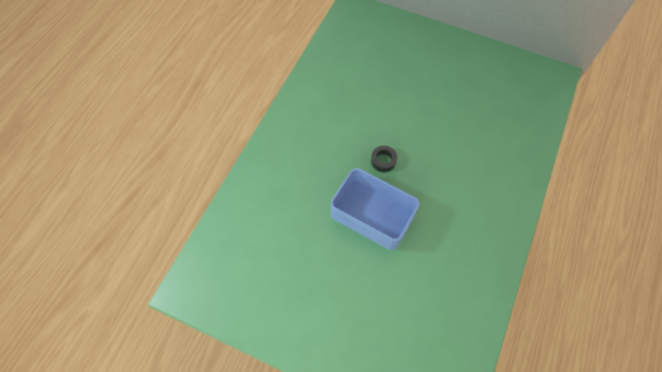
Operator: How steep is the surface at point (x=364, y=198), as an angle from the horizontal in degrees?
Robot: 0 degrees
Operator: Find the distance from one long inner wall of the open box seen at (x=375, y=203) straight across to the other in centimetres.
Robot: 9.0 cm
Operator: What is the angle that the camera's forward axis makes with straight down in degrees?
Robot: 27 degrees
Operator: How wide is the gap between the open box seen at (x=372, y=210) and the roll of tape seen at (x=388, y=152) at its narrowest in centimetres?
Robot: 4.0 cm
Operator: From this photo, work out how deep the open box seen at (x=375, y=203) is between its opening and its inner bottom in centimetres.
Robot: 4.7 cm
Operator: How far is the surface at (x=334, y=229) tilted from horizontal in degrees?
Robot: 0 degrees
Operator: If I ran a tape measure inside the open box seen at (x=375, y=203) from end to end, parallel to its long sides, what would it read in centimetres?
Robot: 13.7 cm
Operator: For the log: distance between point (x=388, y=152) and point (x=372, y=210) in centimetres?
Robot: 12.8 cm
